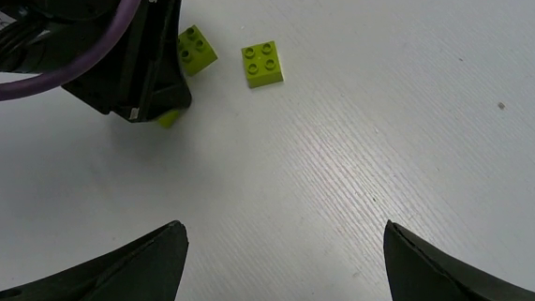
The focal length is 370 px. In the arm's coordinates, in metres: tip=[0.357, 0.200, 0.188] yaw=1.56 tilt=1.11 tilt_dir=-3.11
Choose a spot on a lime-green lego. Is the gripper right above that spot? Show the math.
Lime-green lego: at (260, 60)
Where the gripper would land: (307, 254)
Error right in the picture: about -0.042 m
Error up in the picture: about 0.171 m
Picture right, in the arm's axes = (cos(yaw), sin(yaw)) = (cos(1.56), sin(1.56)) = (0.011, 1.000)
Picture up, in the arm's axes = (-sin(yaw), cos(yaw)) = (-1.000, 0.011)
Move = error right * picture right + error up * picture up = -0.042 * (0.011, 1.000) + 0.171 * (-1.000, 0.011) = (-0.171, -0.040) m
Target = tip + move = (0.357, 0.200) + (-0.171, -0.040) = (0.186, 0.160) m
Length of the move = sqrt((-0.171)^2 + (-0.040)^2) = 0.176 m
Lined up (within 0.02 m)? 0.176 >= 0.02, so no
